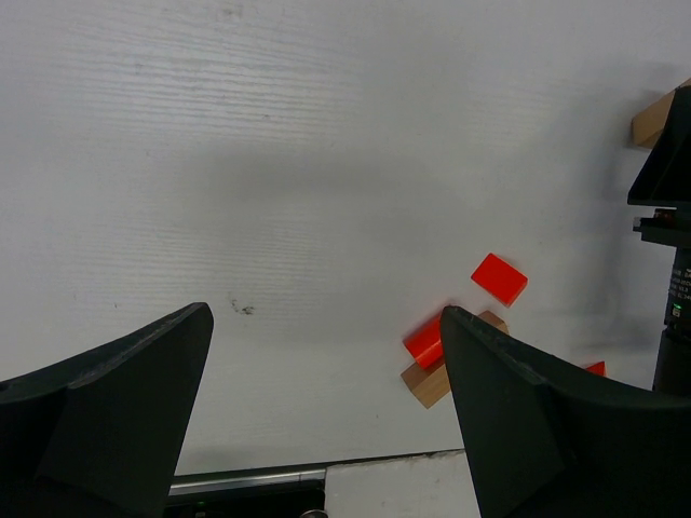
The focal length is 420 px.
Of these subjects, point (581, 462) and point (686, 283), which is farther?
point (686, 283)

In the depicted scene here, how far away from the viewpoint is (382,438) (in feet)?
1.166

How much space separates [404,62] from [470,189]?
0.099 m

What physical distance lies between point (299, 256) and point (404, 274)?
0.263ft

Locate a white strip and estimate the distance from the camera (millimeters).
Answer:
[390, 490], 372 millimeters

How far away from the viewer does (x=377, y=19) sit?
259mm

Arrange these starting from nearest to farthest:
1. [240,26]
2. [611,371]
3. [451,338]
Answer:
[451,338] → [240,26] → [611,371]

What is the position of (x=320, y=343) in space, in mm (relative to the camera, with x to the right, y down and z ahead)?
(-16, 58, 316)

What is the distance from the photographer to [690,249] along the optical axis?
0.245m

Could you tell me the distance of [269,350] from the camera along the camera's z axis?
1.011ft

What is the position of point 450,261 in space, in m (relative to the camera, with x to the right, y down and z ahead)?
(0.083, -0.003, 0.321)

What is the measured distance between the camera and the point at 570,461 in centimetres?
6.7

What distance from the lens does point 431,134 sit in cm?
28.8

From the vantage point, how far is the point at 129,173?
0.829 feet

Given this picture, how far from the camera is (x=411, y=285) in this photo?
0.319m

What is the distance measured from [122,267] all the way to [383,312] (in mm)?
183

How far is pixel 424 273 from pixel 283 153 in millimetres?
135

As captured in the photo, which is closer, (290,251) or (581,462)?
(581,462)
